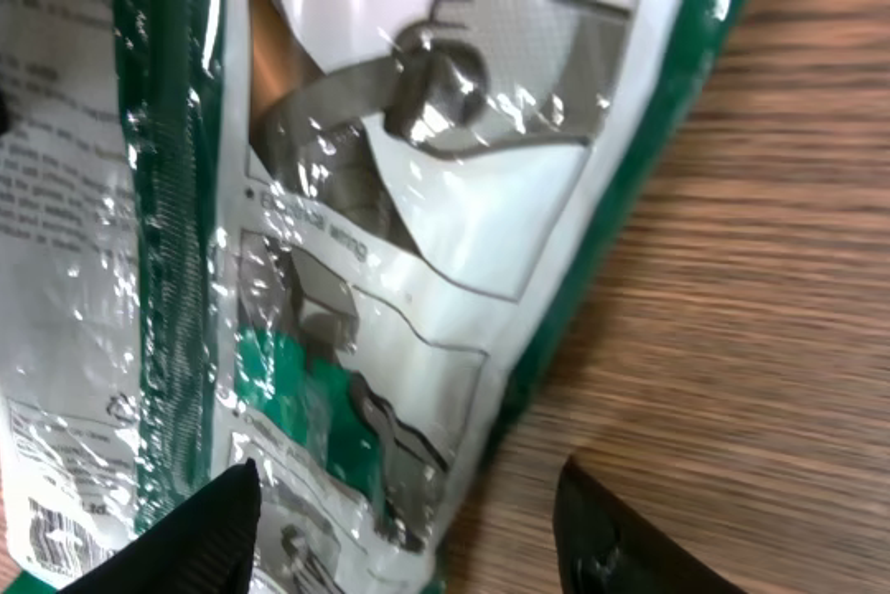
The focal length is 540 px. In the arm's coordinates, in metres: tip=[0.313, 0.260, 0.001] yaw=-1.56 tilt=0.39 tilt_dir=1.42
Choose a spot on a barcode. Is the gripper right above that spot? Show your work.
Barcode: at (70, 553)
Going straight down, the gripper lands at: (405, 492)
Offset right in the picture ≈ -0.103 m
Offset up in the picture ≈ -0.055 m
Picture right, in the arm's axes = (cos(yaw), sin(yaw)) = (cos(-1.56), sin(-1.56)) = (0.011, -1.000)
Picture up, in the arm's axes = (-sin(yaw), cos(yaw)) = (1.000, 0.011)
Move = offset right × picture right + offset up × picture up = -0.103 × (0.011, -1.000) + (-0.055) × (1.000, 0.011) = (-0.056, 0.102) m
Target = tip + move = (0.313, 0.260) + (-0.056, 0.102) = (0.257, 0.362) m
Length of the move = √((-0.056)² + 0.102²) = 0.116 m
Lined up (within 0.02 m)? 0.116 ≥ 0.02, so no
